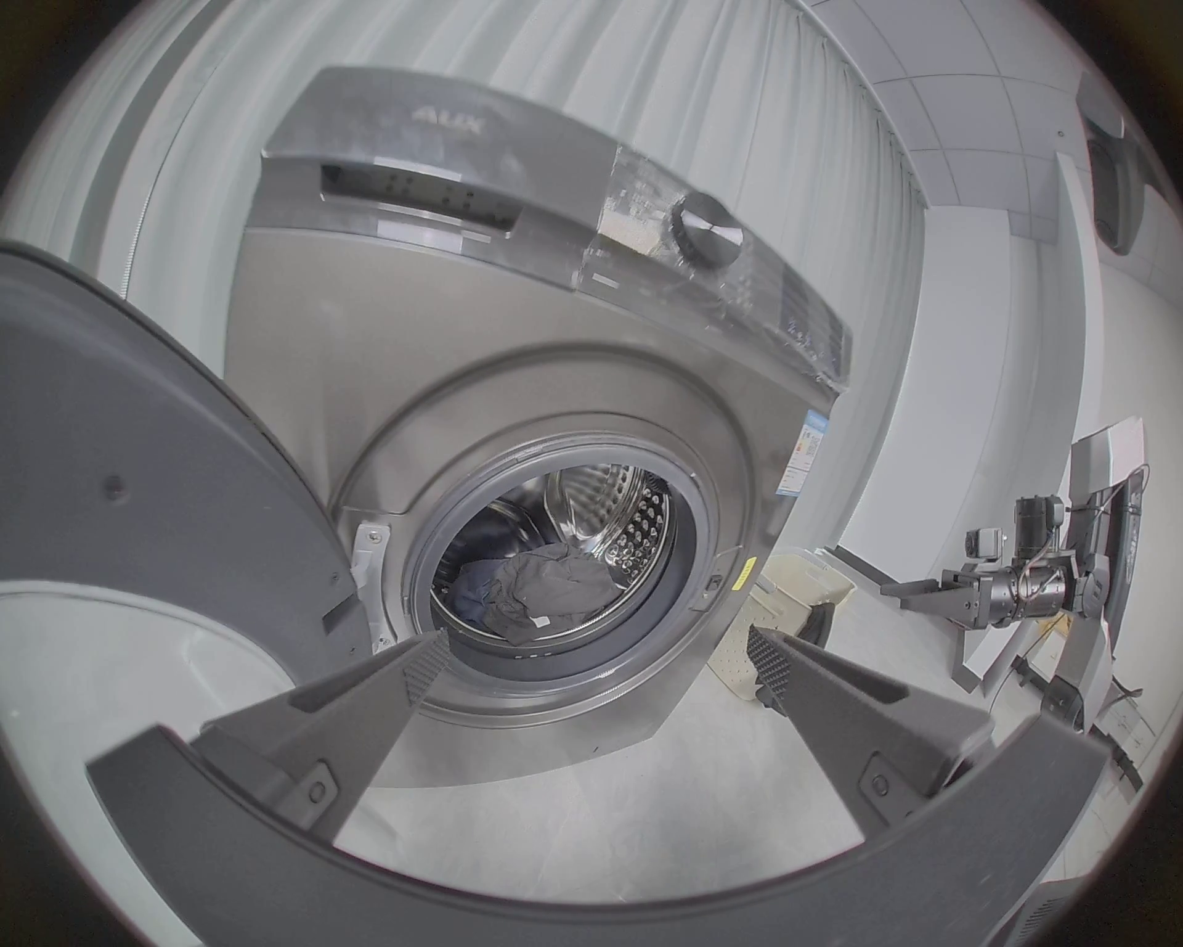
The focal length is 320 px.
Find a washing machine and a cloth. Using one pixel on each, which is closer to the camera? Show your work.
Washing machine: pixel (499, 333), depth ≈ 18.0 cm
Cloth: pixel (548, 590), depth ≈ 41.7 cm
Depths: 18.0 < 41.7
Answer: washing machine
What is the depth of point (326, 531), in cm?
13.9
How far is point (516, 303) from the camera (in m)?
0.176
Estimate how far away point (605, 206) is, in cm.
16.2
